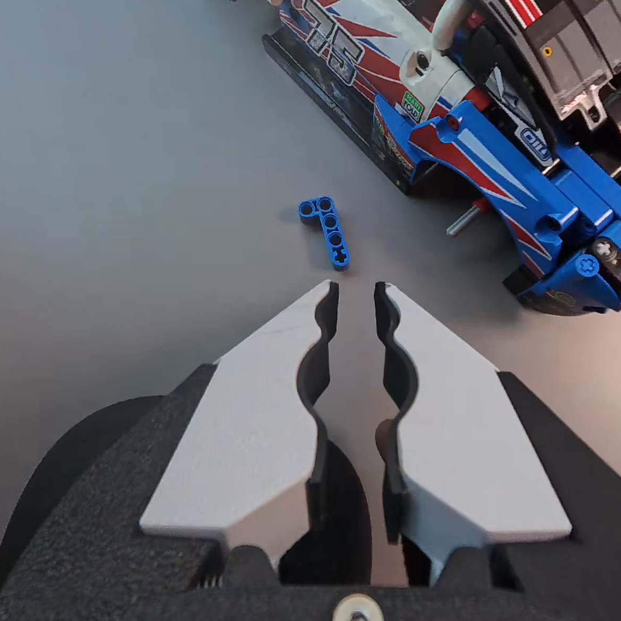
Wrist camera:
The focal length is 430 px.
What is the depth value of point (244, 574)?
2.3 inches
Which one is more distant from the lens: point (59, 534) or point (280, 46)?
Point (280, 46)
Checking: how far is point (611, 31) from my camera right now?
4.8 inches
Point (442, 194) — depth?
7.2 inches
